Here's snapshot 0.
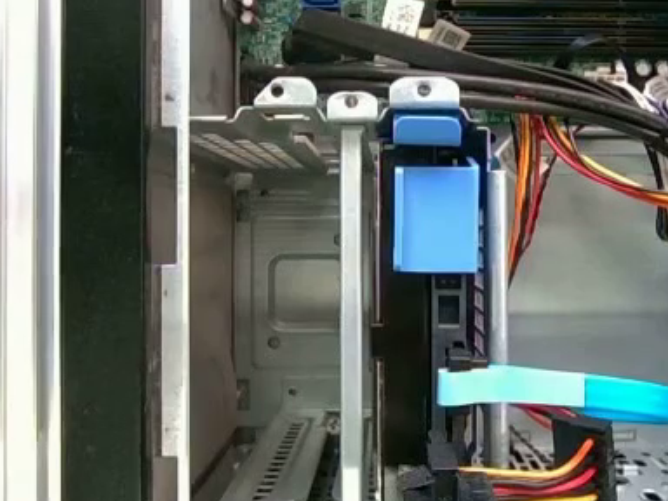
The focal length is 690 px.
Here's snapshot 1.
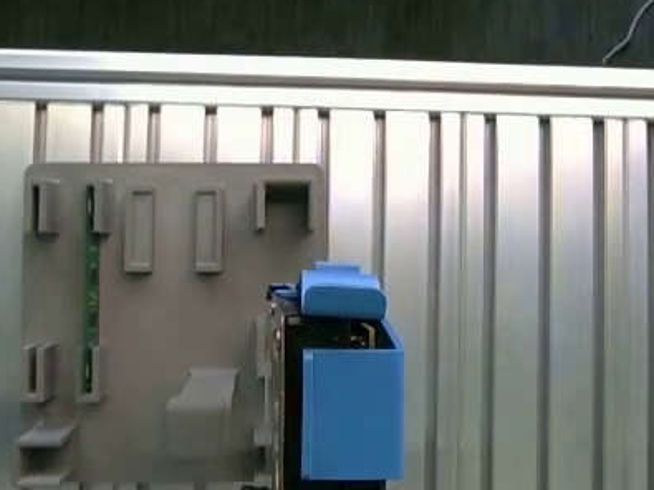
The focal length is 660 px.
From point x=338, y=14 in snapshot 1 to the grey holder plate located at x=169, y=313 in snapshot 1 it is 100.5 cm.
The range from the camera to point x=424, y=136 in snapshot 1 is 46.8 cm.
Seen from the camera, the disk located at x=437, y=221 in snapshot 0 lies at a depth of 16.8 cm.
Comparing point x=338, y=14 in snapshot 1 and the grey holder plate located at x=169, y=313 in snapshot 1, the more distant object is point x=338, y=14 in snapshot 1.
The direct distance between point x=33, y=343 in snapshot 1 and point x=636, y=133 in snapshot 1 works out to 44.6 cm.
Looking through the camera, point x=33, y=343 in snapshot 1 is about 42.2 cm away.
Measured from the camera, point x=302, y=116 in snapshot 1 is 46.0 cm away.
